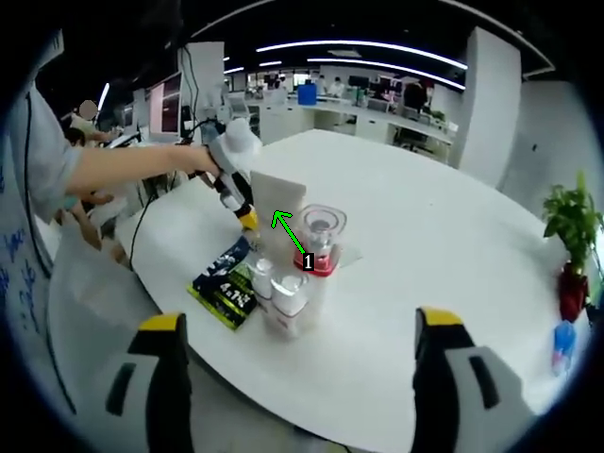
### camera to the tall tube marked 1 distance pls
Approx. 6.9 in

